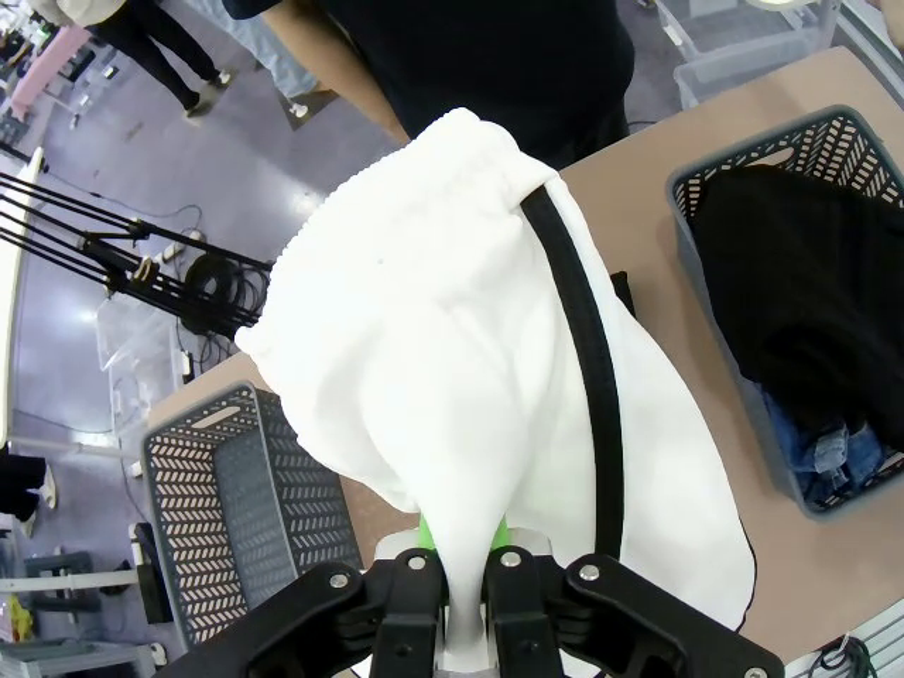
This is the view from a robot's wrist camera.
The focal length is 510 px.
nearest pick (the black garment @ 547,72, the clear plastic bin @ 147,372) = black garment
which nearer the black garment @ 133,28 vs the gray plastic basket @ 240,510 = gray plastic basket
